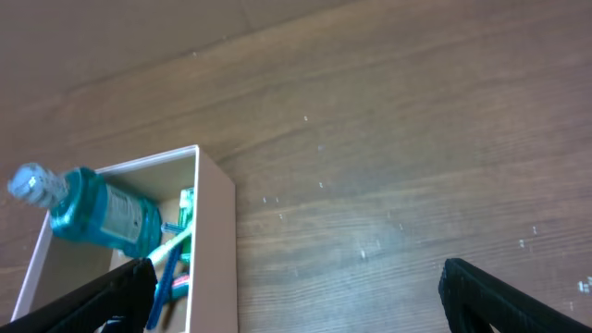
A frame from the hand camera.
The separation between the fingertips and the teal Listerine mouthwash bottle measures 0.30 m.
